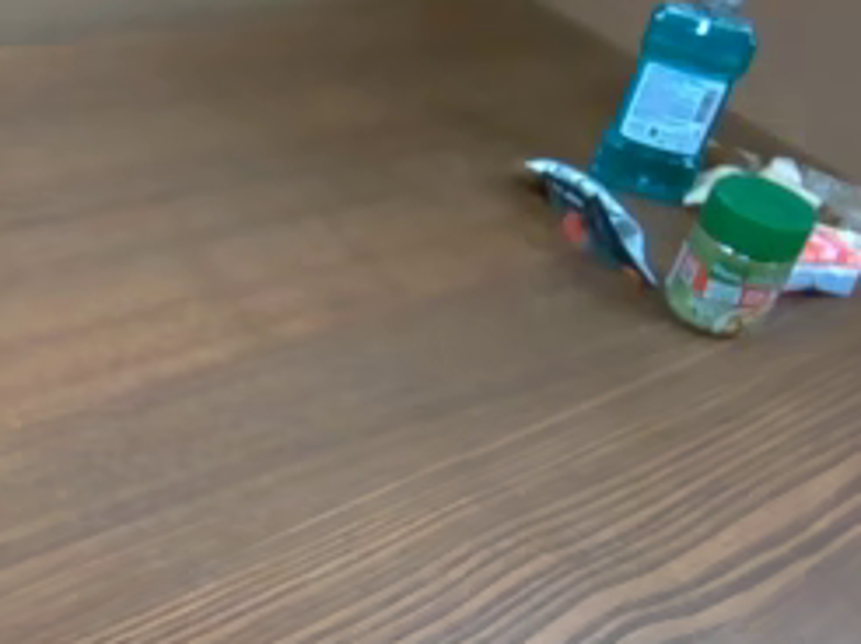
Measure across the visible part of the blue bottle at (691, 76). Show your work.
Actual span ≈ 6.5 cm
Opposite edges: (640, 52), (726, 92)
Span in the image = √((726 - 640)² + (92 - 52)²) = 95 px
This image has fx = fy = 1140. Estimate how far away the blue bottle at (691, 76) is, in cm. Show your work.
Depth = focal length × actual span / span in the image = 1140 × 6.5 / 95 = 78.0 cm
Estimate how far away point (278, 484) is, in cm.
54.9
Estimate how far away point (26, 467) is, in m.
0.527
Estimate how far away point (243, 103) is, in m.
0.831
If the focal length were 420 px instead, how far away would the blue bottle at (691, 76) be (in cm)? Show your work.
Depth = focal length × actual span / span in the image = 420 × 6.5 / 95 = 28.7 cm
